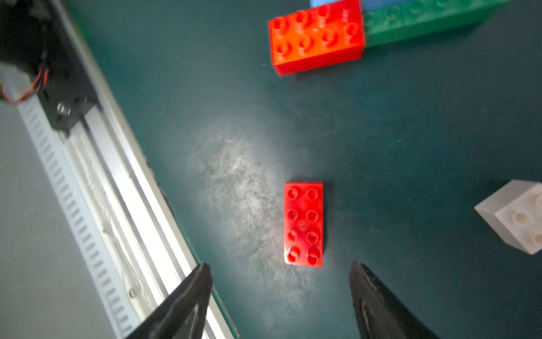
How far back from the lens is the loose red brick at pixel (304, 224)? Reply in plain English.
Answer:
From where the picture was taken, the loose red brick at pixel (304, 224) is about 6.3 in away.
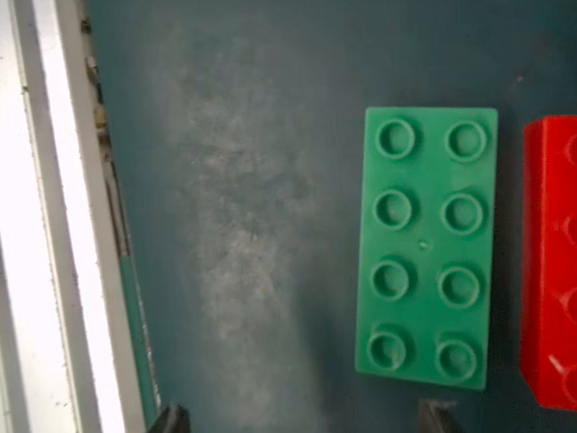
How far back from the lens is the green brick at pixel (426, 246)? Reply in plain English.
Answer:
From where the picture was taken, the green brick at pixel (426, 246) is about 4.3 in away.
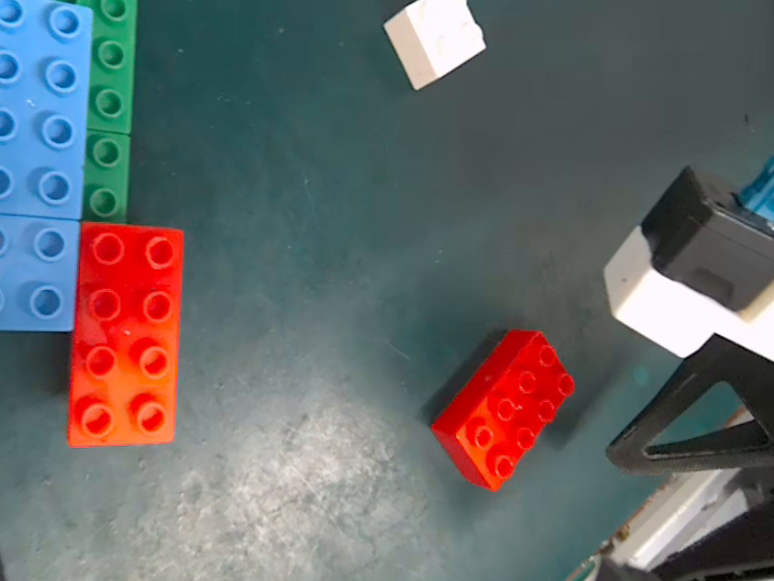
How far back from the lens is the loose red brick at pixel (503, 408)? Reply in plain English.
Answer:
From where the picture was taken, the loose red brick at pixel (503, 408) is about 10.5 in away.
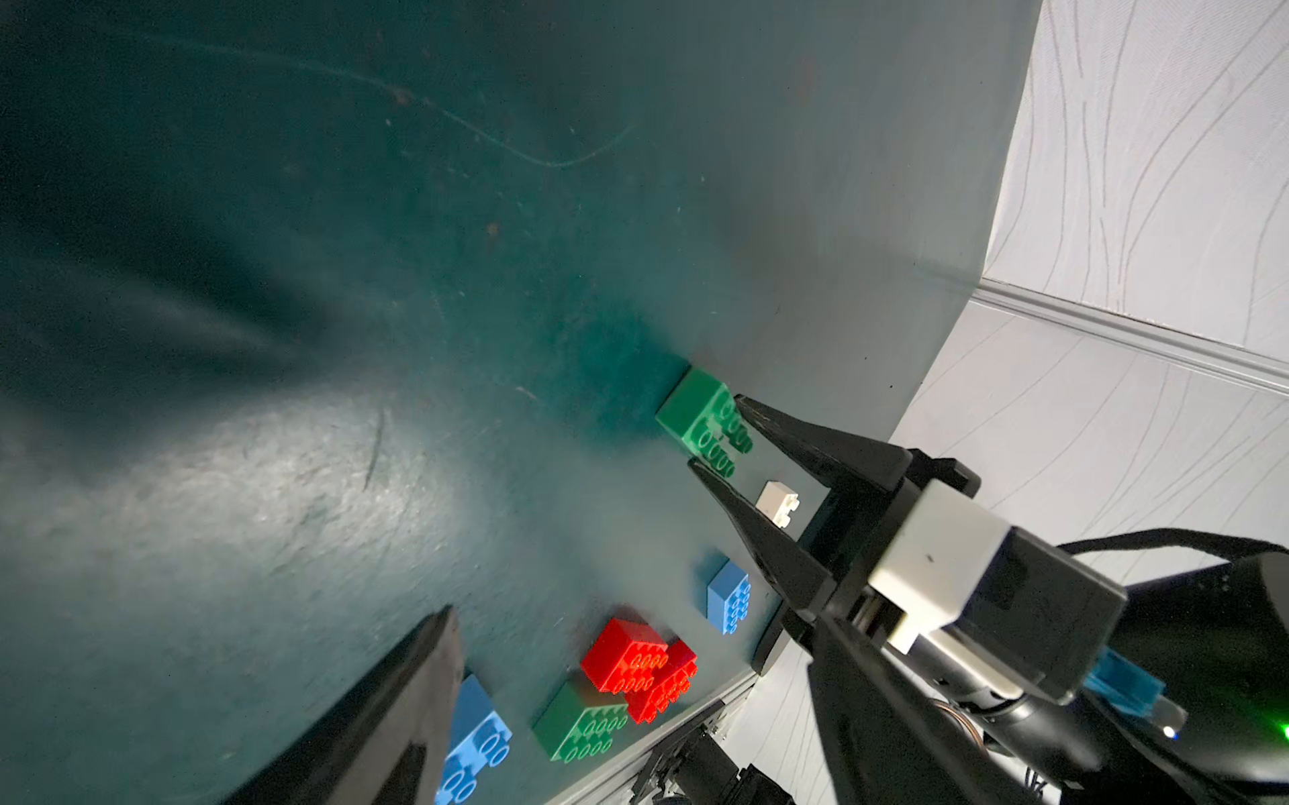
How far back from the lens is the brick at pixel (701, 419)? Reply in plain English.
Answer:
From where the picture was taken, the brick at pixel (701, 419) is about 8.2 in away.
